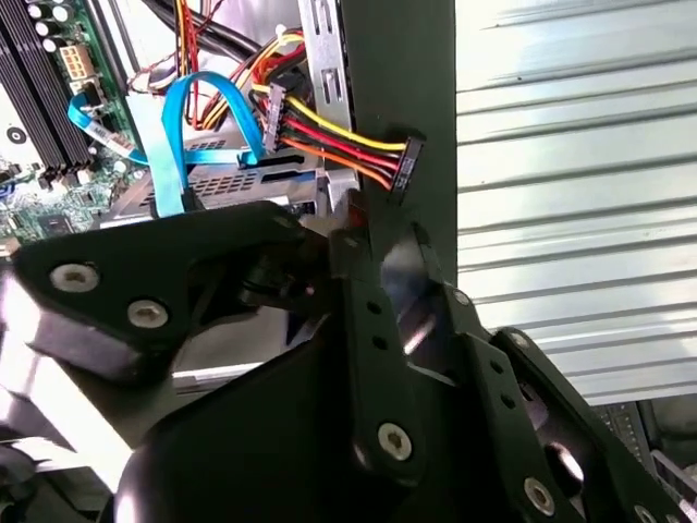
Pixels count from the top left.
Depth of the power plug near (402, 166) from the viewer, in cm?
Around 14.4 centimeters
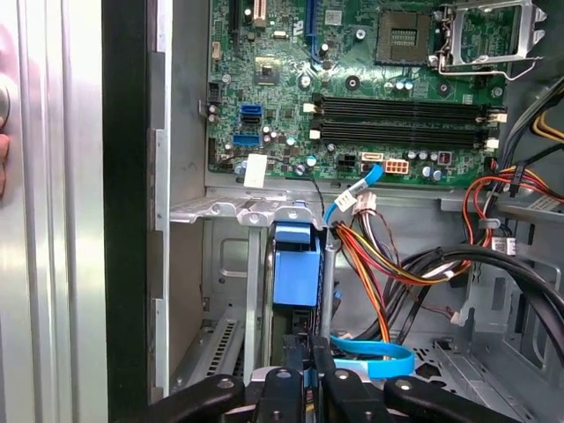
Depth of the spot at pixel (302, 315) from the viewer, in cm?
Around 17.2 centimeters
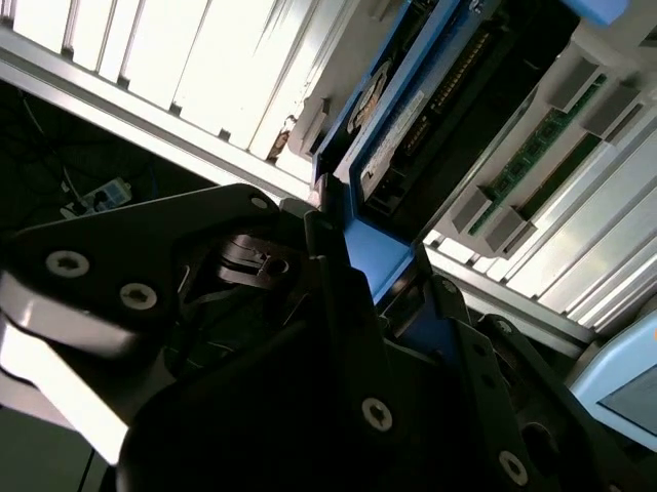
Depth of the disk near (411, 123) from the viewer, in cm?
Around 12.6 centimeters
